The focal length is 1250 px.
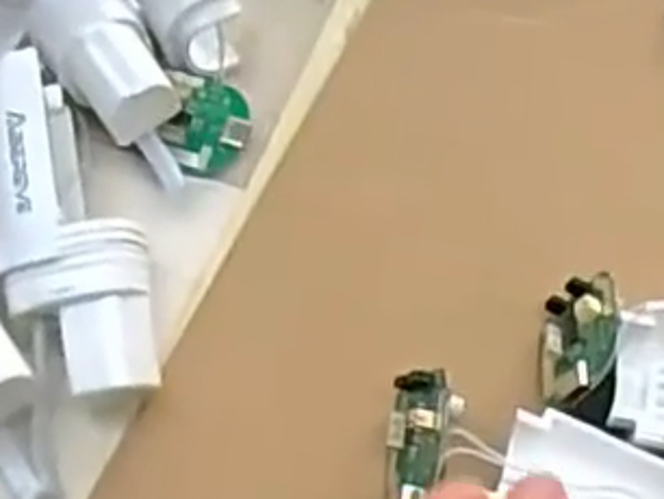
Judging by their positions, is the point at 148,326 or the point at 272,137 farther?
the point at 272,137

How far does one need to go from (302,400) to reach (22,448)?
0.07m

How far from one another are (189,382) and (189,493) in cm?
2.8

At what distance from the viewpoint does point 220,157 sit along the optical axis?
35.4 centimetres

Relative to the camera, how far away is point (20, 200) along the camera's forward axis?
0.31m

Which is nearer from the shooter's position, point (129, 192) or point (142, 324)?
point (142, 324)

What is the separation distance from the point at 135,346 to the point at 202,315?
0.91 inches

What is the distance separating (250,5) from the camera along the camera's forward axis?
37.7cm

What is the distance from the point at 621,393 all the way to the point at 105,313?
0.13m

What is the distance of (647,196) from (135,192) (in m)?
0.14

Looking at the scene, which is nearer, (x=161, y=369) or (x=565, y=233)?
(x=161, y=369)

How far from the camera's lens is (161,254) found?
1.116ft

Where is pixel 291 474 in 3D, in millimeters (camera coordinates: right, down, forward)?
(-10, 57, 320)

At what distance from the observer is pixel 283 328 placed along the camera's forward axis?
328 mm

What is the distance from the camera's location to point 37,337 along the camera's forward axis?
1.035 ft

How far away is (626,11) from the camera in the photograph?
14.81 inches

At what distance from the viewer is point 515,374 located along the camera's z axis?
1.094 ft

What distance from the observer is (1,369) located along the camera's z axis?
0.968ft

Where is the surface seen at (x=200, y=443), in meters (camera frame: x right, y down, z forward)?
(-0.033, 0.049, 0.317)

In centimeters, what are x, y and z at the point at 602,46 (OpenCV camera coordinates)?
(8.1, -6.1, 37.3)

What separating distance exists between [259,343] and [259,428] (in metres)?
0.02
